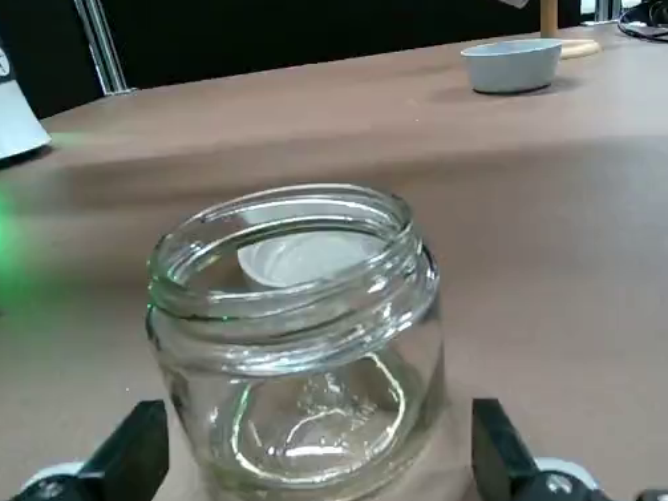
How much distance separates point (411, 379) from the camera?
0.492 ft

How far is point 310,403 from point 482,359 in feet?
0.255

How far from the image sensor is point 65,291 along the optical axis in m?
0.295

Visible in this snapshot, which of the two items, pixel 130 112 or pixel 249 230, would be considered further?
pixel 130 112

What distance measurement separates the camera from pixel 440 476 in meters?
0.146

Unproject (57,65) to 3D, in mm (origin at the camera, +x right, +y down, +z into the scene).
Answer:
(-592, -396, 1096)

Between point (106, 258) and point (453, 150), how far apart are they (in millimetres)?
277

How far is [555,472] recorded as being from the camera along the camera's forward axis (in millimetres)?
100

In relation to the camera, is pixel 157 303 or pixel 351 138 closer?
pixel 157 303

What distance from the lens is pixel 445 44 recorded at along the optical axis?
119.0 cm

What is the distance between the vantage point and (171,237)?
0.536 feet

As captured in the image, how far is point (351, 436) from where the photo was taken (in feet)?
0.469

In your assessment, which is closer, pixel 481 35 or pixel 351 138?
pixel 351 138

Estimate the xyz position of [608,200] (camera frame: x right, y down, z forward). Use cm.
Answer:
(16.0, -2.9, 29.2)

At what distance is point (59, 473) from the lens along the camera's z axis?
0.352 feet

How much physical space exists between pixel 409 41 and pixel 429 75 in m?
0.422

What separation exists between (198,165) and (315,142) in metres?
0.119

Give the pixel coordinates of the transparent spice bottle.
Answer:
(311, 358)
